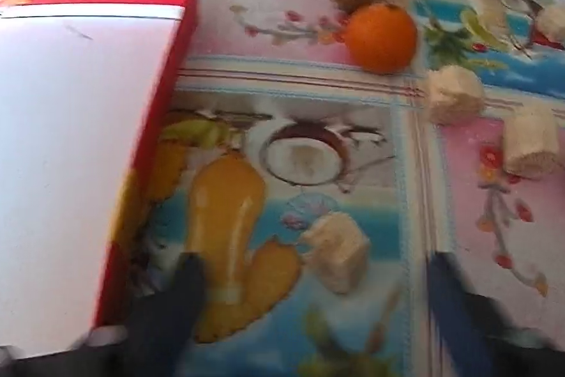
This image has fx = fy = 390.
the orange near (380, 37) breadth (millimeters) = 34
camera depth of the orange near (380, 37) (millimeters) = 164
